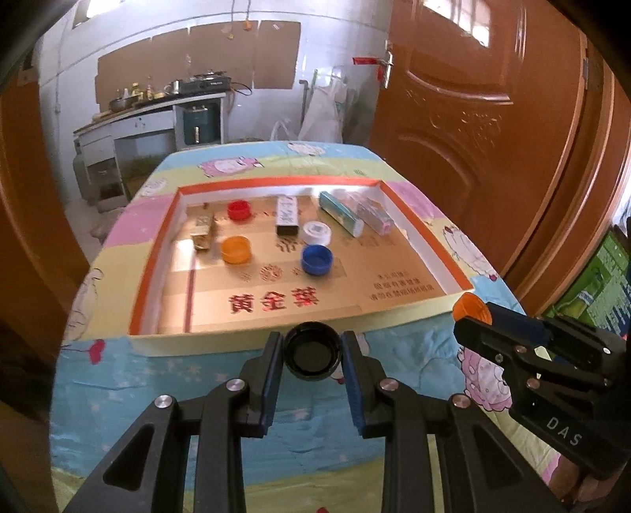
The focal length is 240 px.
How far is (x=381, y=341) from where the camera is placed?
190 mm

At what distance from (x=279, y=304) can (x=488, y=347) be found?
16.2cm

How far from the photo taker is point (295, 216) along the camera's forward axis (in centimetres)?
27.3

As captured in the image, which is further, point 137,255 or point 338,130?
point 338,130

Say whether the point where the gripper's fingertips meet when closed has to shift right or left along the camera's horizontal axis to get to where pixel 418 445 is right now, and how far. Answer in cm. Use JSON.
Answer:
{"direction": "right", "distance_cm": 2.9}

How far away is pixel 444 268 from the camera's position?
0.786 feet

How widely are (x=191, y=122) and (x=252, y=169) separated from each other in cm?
140.6

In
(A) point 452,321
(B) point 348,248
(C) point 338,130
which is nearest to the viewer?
(A) point 452,321

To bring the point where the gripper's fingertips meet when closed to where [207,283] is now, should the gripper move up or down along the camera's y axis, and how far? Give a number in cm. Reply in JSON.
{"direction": "up", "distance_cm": 2.7}

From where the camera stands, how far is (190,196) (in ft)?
0.95

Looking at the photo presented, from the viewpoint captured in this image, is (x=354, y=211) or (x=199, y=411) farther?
(x=354, y=211)

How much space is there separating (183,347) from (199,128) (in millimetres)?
1712

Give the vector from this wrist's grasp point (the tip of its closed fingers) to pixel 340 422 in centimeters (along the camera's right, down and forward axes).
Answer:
(1.9, 6.5, 1.2)

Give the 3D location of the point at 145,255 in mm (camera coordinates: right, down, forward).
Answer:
(-190, -23, 227)

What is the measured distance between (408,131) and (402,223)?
669mm

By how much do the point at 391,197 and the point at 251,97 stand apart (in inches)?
73.11

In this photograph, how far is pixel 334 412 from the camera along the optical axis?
0.15 m

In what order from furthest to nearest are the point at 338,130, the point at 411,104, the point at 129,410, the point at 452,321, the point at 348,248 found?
the point at 338,130 > the point at 411,104 > the point at 348,248 > the point at 452,321 > the point at 129,410

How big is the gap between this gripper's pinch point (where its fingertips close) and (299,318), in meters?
0.07

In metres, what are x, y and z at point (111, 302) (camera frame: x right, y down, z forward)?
(-0.199, 0.026, 0.176)

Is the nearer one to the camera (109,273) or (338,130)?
(109,273)

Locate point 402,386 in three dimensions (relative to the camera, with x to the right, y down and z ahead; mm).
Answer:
(32, 40, 77)

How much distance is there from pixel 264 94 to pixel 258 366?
6.882ft

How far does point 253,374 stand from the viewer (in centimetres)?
8.7

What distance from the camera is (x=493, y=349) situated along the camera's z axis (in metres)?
0.10

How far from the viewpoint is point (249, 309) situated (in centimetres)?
19.7

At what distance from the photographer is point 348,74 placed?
59.49 inches
